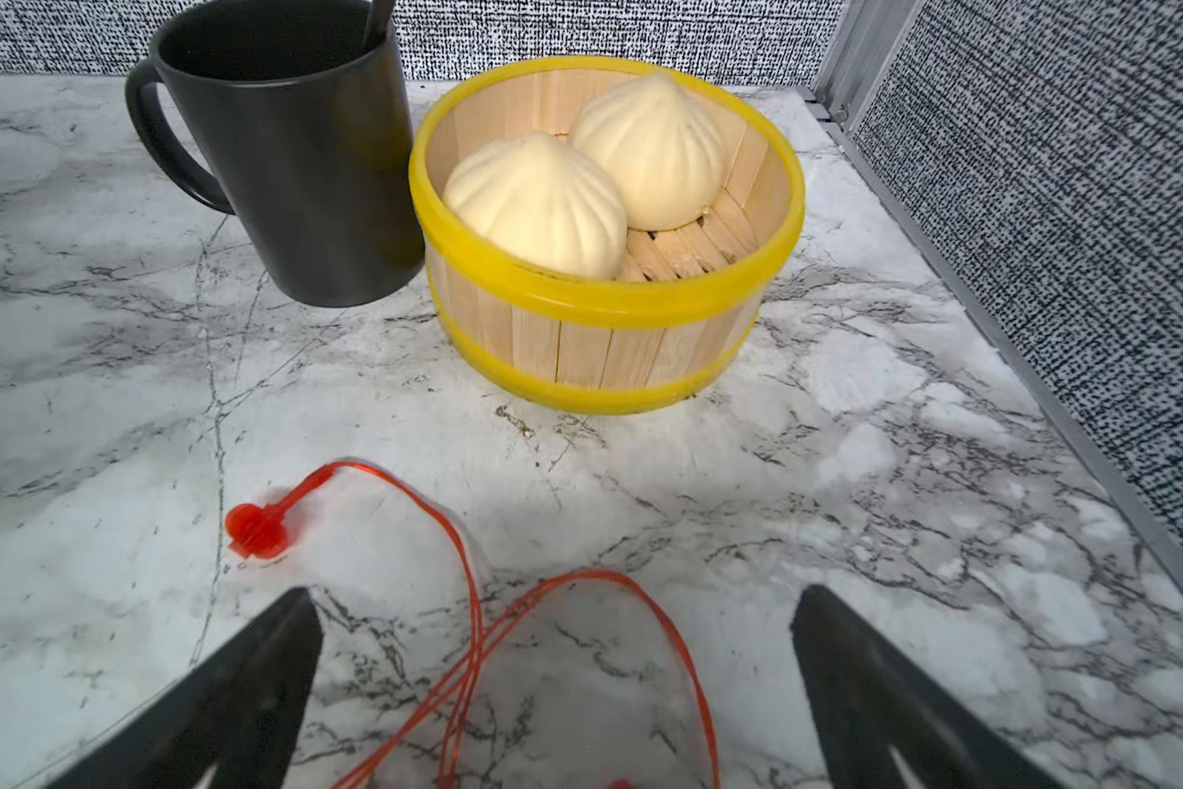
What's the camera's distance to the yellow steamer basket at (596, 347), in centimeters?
16.7 centimeters

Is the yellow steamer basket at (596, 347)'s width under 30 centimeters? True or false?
True

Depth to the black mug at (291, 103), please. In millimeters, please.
158 millimeters

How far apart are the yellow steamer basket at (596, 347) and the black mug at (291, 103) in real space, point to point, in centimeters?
12.6 centimeters

